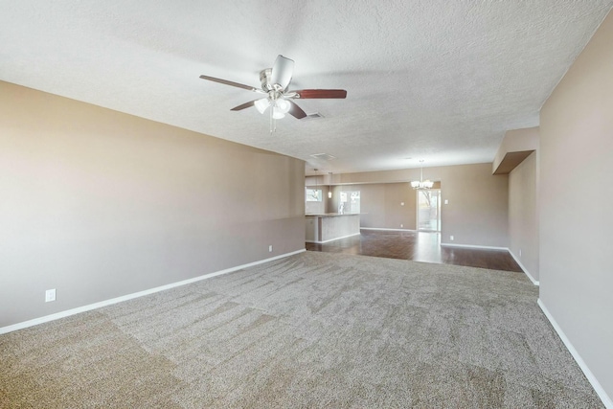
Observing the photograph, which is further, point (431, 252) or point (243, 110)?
point (431, 252)

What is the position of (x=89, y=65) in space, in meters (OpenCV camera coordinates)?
(-1.96, -1.26, 2.30)

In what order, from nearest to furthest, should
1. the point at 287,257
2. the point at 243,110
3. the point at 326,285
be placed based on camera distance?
the point at 243,110, the point at 326,285, the point at 287,257

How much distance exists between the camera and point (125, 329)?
8.53ft

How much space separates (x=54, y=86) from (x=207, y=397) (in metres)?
3.36

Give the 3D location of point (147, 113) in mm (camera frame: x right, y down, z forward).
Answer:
(-2146, -1225, 3430)

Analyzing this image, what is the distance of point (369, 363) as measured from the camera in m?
2.03

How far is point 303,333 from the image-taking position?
2510 millimetres

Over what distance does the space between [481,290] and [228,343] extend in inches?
139

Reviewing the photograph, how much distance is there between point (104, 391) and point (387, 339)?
7.35ft

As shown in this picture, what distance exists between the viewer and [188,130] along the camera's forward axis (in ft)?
13.6

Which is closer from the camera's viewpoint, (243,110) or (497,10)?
(497,10)

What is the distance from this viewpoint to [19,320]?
2.63m

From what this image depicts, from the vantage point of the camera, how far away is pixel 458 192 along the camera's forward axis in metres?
7.48

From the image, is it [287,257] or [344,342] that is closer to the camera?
[344,342]

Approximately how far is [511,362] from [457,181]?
6.43 metres

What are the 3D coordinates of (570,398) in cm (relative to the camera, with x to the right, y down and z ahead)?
(172, 127, 166)

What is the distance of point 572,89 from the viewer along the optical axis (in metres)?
2.24

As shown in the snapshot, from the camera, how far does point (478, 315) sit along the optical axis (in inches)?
114

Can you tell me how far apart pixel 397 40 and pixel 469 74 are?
3.23ft

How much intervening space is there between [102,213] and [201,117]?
69.8 inches

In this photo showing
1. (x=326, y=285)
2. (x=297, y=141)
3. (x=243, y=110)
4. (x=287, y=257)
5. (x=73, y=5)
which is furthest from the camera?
(x=287, y=257)

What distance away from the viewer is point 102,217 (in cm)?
321
